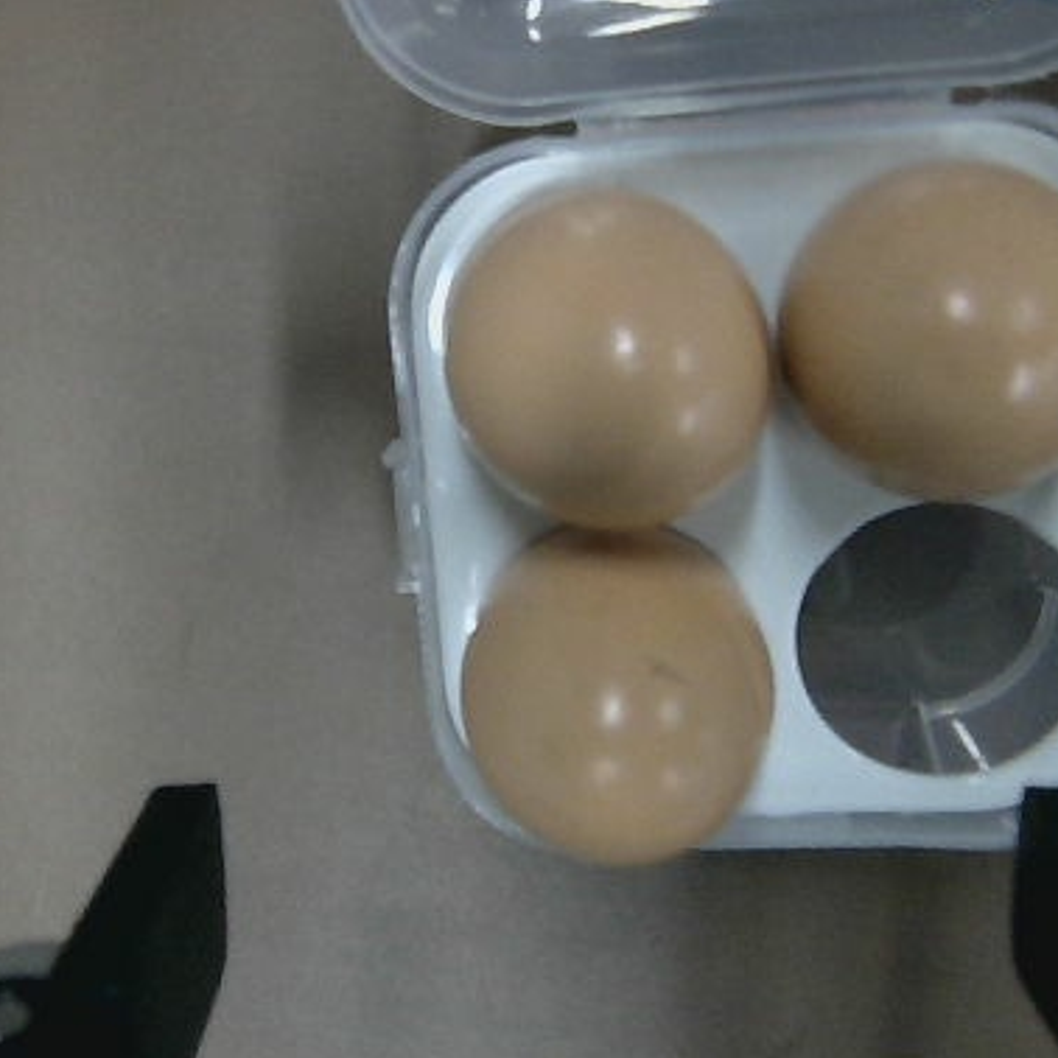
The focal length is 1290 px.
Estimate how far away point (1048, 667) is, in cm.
18.6
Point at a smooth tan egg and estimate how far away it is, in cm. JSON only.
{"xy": [608, 368], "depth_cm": 15.1}
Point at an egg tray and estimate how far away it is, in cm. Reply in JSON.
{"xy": [759, 180], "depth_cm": 16.8}
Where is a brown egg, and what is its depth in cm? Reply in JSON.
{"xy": [617, 664], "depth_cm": 15.9}
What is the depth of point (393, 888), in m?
0.232
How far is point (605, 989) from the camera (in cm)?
23.1
